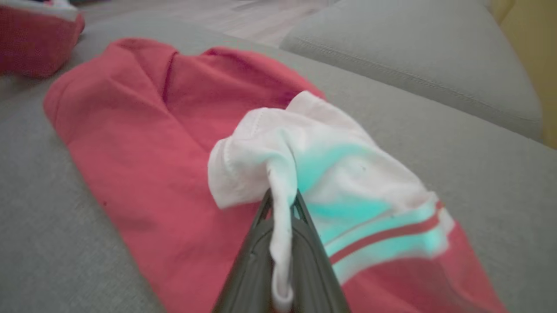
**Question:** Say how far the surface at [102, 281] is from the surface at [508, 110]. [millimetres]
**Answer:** 575mm

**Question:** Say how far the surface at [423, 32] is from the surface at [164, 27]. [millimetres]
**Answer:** 508mm

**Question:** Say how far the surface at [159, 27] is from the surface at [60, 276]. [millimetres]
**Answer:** 389mm

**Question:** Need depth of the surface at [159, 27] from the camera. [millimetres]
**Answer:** 348mm

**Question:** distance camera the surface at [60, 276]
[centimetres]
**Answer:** 11cm

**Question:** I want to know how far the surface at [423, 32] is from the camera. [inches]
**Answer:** 17in

